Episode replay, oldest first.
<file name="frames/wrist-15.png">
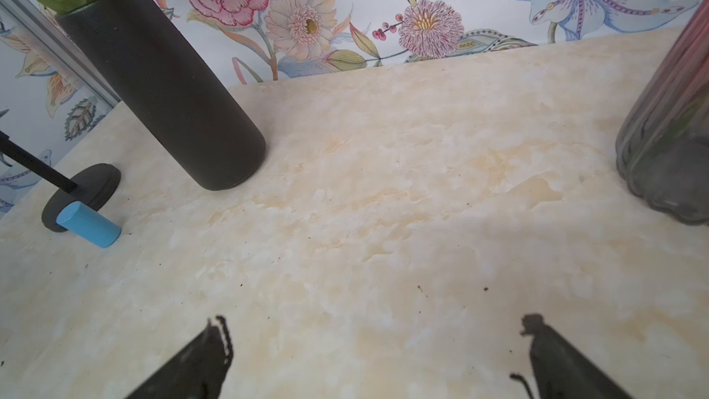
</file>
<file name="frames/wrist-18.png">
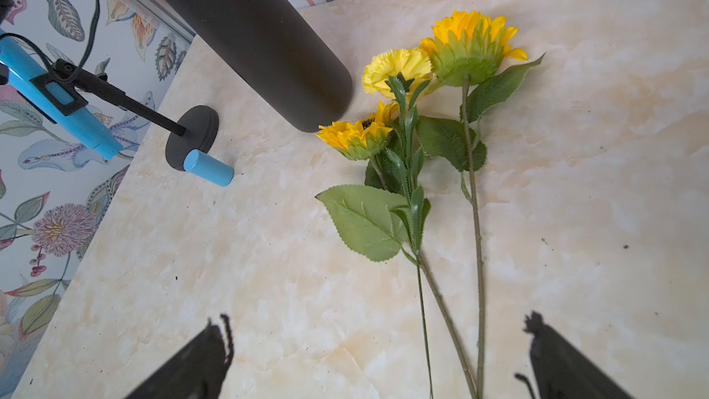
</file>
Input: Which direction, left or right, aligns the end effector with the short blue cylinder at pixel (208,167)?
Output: Left
